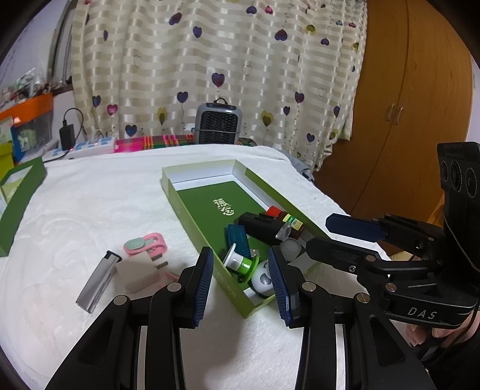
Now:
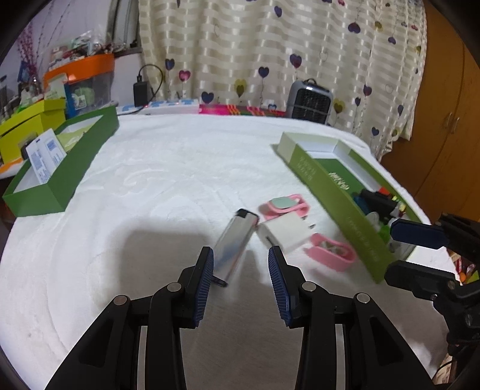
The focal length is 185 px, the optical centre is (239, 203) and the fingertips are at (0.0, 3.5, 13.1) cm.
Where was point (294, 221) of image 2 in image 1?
[143, 262]
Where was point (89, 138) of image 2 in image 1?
[22, 190]
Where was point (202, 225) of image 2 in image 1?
[83, 266]
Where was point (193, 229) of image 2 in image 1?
[77, 270]
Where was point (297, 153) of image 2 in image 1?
[170, 187]
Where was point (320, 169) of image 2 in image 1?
[181, 204]
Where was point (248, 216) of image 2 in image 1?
[110, 257]
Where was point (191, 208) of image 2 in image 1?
[79, 251]
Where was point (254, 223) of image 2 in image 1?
[115, 263]
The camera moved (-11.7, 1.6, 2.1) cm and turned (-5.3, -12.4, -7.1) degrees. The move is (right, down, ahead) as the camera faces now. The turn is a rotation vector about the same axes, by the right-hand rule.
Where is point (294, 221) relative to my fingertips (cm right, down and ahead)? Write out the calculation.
Match in image 1: (143, 262)
Lens distortion: too large to triangulate
Depth ≈ 16.4 cm
Right of the camera ≈ 5.1 cm
Down from the camera ≈ 1.7 cm
Offset = (right, down, depth) - fingertips = (5.1, 1.7, 16.4) - (0.0, 3.5, 13.1) = (5.1, -1.8, 3.3) cm
Is that point where the fingertips would close? no
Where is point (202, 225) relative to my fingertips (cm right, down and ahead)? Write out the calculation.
Match in image 1: (83, 266)
Lens distortion: too large to triangulate
Depth ≈ 16.7 cm
Right of the camera = (x - centre x) × depth / focal length = (202 - 239) × 16.7 / 185 = -3.3 cm
Down from the camera = (y - centre y) × depth / focal length = (225 - 203) × 16.7 / 185 = 2.0 cm
Offset = (right, down, depth) - fingertips = (-3.3, 2.0, 16.7) - (0.0, 3.5, 13.1) = (-3.3, -1.5, 3.6) cm
Is that point where the fingertips would close? no
